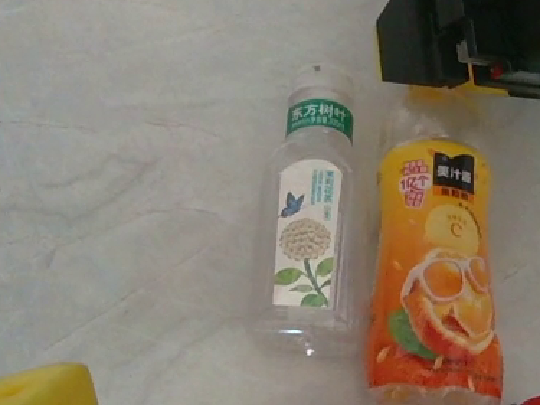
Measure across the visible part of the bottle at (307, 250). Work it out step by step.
Actual size ~ 16.3 cm
Endpoints: (305, 353), (311, 67)
Apparent size = sqrt((311 - 305)**2 + (353 - 67)**2) = 286 px
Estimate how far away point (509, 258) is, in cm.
33.1
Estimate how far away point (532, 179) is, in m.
0.354
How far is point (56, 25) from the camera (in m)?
0.404
